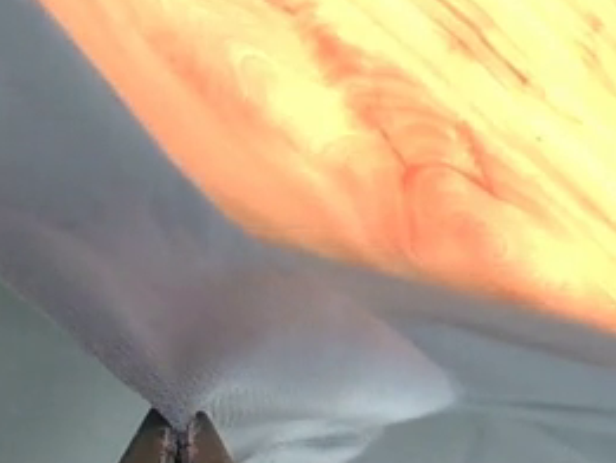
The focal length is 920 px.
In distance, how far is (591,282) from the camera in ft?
1.38

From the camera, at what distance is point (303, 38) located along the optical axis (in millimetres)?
319

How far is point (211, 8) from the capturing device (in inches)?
11.70

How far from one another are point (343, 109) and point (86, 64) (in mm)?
104

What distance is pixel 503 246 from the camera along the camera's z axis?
0.39 m

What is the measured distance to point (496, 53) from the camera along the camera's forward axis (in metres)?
0.37

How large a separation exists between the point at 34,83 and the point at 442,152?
17.0 cm

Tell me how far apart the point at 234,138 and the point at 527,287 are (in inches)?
6.14

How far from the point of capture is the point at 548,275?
0.41m

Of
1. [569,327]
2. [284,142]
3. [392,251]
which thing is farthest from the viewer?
[569,327]

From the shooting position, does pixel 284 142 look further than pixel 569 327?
No

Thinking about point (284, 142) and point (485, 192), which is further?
point (485, 192)

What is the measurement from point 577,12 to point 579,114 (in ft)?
0.13

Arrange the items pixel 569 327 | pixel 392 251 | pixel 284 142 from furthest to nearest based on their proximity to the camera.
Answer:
pixel 569 327
pixel 392 251
pixel 284 142

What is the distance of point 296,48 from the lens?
12.51 inches

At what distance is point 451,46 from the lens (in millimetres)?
356

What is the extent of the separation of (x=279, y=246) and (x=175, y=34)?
81mm

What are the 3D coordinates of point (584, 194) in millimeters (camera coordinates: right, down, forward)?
(115, -15, 410)

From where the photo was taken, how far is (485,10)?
0.36 m

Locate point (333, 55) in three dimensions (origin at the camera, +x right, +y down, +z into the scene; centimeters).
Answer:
(0.8, -6.0, 32.7)

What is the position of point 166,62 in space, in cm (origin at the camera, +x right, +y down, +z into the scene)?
(-4.5, -5.3, 29.1)

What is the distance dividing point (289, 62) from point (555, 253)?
0.16m
